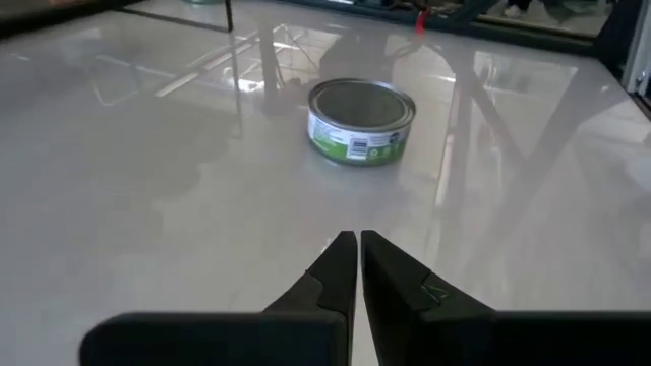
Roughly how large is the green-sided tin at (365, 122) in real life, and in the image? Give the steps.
Actual span: about 7.7 cm
Edges: (309, 115), (409, 129)
Span in the image = sqrt((409 - 309)^2 + (129 - 115)^2) = 101 px
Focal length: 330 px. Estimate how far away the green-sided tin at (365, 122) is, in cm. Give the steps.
Depth = focal length * actual span / span in the image = 330 * 7.7 / 101 = 25.2 cm
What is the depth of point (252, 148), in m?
0.27
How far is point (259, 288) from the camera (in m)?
0.17
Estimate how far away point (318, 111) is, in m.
0.25
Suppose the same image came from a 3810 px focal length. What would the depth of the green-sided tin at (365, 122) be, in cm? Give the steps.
Depth = focal length * actual span / span in the image = 3810 * 7.7 / 101 = 290.5 cm
